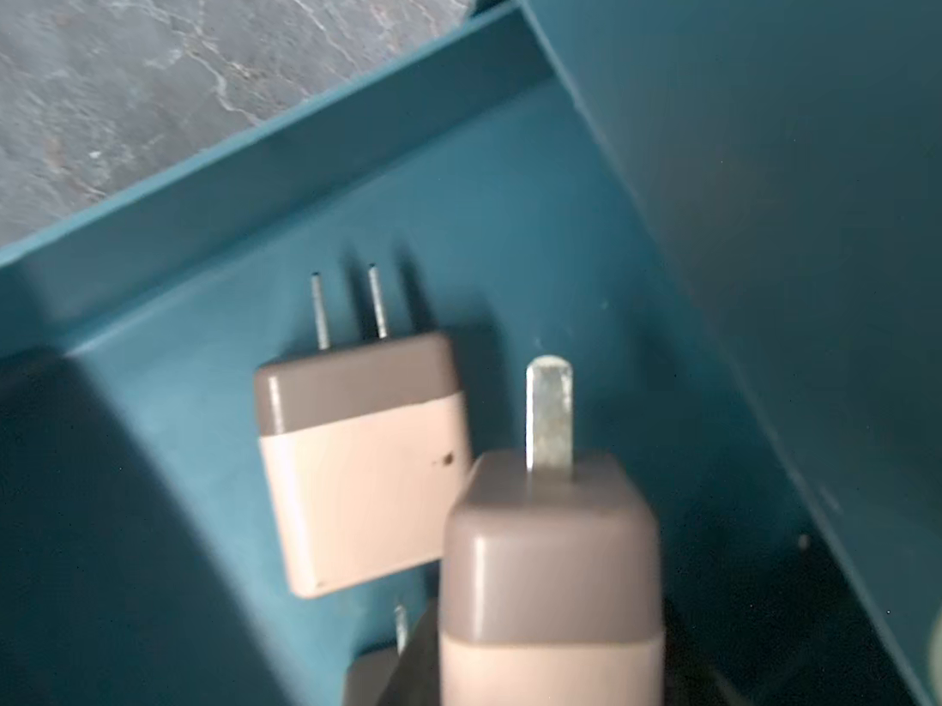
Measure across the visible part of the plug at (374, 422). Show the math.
Physical span ≈ 4.0 cm
Endpoints: (260, 446), (464, 405)
Apparent span = √((464 - 260)² + (446 - 405)²) = 208 px
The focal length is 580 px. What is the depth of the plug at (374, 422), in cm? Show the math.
Distance = focal length · physical span / apparent span = 580 · 4.0 / 208 = 11.2 cm
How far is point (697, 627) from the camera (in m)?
0.167
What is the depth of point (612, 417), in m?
0.162
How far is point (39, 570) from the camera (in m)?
0.120
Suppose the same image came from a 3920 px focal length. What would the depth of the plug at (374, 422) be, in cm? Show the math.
Distance = focal length · physical span / apparent span = 3920 · 4.0 / 208 = 75.4 cm
